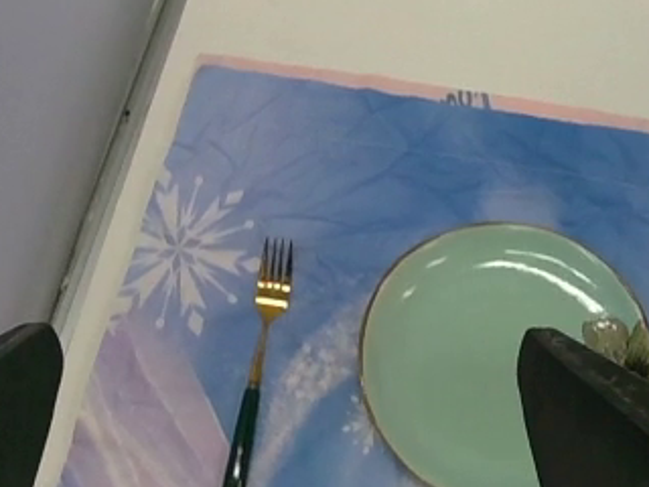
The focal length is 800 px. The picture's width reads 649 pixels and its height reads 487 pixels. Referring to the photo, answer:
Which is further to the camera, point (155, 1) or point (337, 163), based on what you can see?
point (155, 1)

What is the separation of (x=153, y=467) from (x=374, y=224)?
0.759ft

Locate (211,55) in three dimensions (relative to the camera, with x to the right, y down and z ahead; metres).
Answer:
(-0.095, -0.158, 0.666)

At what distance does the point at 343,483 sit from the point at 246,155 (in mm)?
260

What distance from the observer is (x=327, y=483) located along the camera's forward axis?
514 mm

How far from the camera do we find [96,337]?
1.846 ft

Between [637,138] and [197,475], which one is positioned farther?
[637,138]

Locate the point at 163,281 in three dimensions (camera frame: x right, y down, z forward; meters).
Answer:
(-0.118, 0.027, 0.578)

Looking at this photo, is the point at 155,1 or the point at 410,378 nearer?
the point at 410,378

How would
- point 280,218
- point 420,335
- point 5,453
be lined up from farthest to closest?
point 280,218 → point 420,335 → point 5,453

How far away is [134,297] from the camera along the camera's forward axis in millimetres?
573

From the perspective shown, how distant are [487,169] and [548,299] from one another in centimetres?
11.2

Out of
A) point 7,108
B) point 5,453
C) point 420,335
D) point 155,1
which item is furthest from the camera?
point 155,1

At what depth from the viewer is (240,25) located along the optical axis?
0.68m

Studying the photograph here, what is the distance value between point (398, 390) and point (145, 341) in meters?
0.18

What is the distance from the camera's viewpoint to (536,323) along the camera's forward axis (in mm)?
552

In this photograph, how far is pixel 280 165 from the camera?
0.62m

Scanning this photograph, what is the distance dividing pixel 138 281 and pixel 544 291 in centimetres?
29.2

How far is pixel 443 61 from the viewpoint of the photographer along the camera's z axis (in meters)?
0.66

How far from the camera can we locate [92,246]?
61.0 cm

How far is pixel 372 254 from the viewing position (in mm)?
580

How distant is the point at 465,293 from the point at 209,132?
9.34 inches

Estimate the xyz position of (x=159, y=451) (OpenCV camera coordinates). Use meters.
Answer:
(-0.110, 0.138, 0.526)
